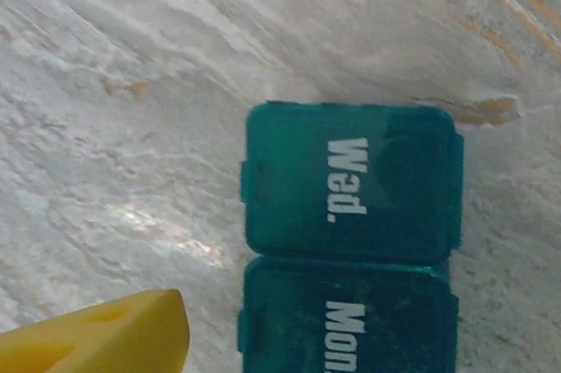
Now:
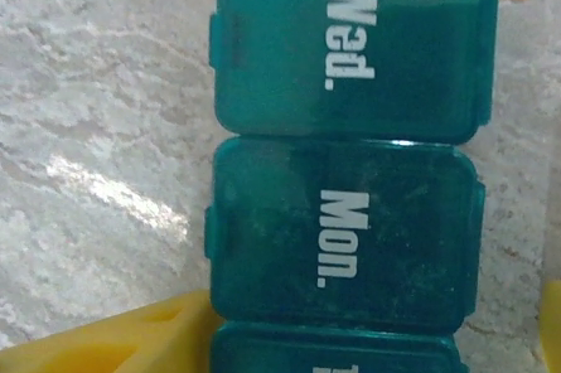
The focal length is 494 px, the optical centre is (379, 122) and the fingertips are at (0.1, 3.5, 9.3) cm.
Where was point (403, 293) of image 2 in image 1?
out of view
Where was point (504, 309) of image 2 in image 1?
out of view
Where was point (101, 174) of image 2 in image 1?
[162, 269]
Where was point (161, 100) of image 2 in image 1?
[208, 209]
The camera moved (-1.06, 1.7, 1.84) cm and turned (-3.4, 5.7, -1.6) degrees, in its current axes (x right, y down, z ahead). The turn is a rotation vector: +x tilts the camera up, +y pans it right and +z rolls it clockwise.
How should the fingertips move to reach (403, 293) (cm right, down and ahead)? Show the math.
In image 1: out of view, so can't triangulate
Depth ≈ 7.0 cm
Right of the camera = (x − centre x) × depth / focal length = (403 − 379) × 7.0 / 494 = 0.3 cm
Down from the camera = (y − centre y) × depth / focal length = (293 − 122) × 7.0 / 494 = 2.4 cm
From the fingertips = (right, down, depth) − fingertips = (0.3, 2.4, 7.0) − (0.1, 3.5, 9.3) = (0.2, -1.1, -2.3) cm
Would closing now pinch that exact spot? no
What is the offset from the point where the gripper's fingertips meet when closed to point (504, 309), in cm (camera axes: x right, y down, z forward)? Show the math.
In image 1: out of view, so can't triangulate
Depth ≈ 9.6 cm
Right of the camera = (x − centre x) × depth / focal length = (504 − 379) × 9.6 / 494 = 2.4 cm
Down from the camera = (y − centre y) × depth / focal length = (309 − 122) × 9.6 / 494 = 3.6 cm
From the fingertips = (right, down, depth) − fingertips = (2.4, 3.6, 9.6) − (0.1, 3.5, 9.3) = (2.3, 0.1, 0.3) cm
Would closing now pinch that exact spot? maybe
